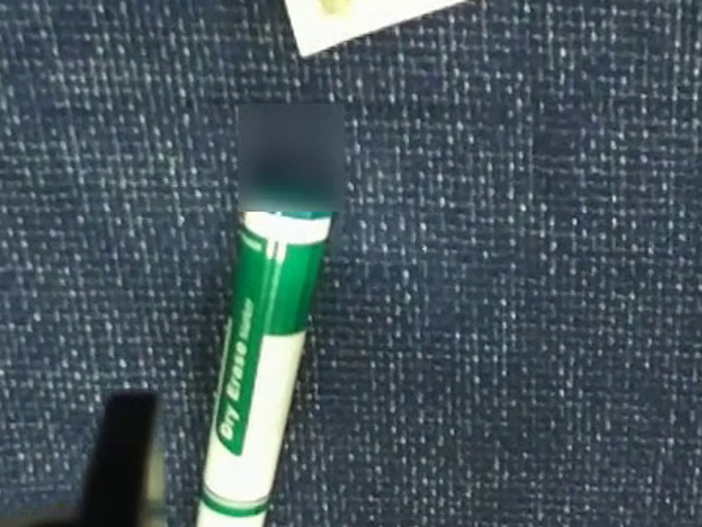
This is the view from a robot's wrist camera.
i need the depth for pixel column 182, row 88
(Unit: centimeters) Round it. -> 26 cm
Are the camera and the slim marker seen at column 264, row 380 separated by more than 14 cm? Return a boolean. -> true
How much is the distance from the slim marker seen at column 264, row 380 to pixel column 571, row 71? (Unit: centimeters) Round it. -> 10 cm
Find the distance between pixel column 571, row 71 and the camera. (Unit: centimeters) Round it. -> 27 cm
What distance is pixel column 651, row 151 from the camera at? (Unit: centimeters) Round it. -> 28 cm
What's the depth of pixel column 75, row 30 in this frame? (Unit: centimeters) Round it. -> 25 cm
